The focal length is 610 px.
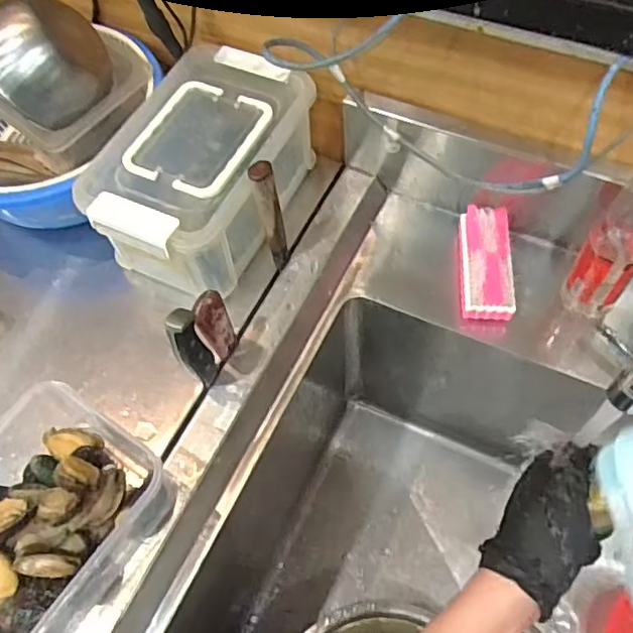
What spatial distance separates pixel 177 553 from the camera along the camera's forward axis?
21.99 inches

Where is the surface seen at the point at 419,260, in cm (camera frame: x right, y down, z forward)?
(13.1, -7.1, 78.2)

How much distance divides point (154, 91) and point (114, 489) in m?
0.434

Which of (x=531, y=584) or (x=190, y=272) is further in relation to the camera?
(x=190, y=272)

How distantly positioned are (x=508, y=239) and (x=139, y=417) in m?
0.431

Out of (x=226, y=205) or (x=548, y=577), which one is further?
(x=226, y=205)

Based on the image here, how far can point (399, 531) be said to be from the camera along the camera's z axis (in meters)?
0.848

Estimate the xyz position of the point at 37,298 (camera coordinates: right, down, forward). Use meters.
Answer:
(-0.316, -0.020, 0.697)

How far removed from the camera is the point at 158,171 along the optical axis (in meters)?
0.613

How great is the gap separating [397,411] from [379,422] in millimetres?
33

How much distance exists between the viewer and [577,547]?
37.9cm

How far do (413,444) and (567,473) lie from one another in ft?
1.644

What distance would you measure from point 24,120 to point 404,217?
0.456m

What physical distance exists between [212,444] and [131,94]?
0.412 metres

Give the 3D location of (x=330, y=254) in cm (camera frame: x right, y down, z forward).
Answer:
(1.5, -7.0, 68.9)

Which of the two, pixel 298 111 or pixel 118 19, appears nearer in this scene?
pixel 298 111

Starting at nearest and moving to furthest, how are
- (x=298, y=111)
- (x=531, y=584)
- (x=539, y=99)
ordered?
(x=531, y=584) < (x=539, y=99) < (x=298, y=111)

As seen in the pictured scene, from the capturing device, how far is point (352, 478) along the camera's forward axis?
34.54 inches

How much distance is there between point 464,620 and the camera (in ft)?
1.208

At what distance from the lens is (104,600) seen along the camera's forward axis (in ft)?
1.718

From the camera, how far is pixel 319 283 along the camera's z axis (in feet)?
2.215

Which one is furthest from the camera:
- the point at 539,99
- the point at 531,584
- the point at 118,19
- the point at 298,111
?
the point at 118,19

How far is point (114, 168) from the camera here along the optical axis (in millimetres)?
624
